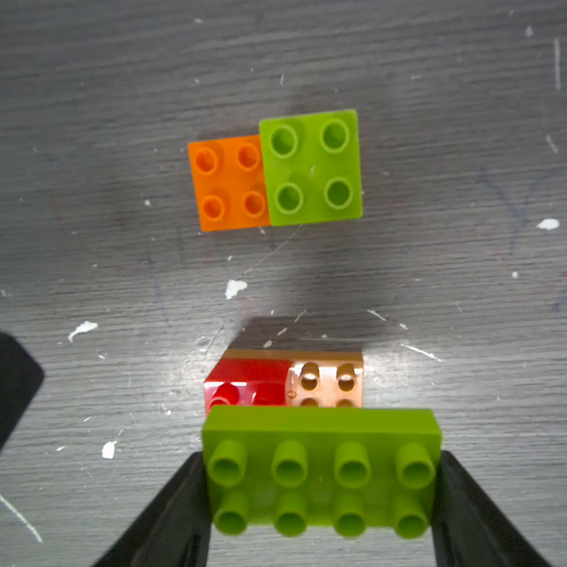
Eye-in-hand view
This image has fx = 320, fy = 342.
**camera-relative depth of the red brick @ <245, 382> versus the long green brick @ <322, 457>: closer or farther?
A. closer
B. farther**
B.

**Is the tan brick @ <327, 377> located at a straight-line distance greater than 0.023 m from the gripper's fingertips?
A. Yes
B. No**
A.

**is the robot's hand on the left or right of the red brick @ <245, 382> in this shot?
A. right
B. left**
A.

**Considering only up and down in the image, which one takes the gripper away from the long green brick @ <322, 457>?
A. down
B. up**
A.

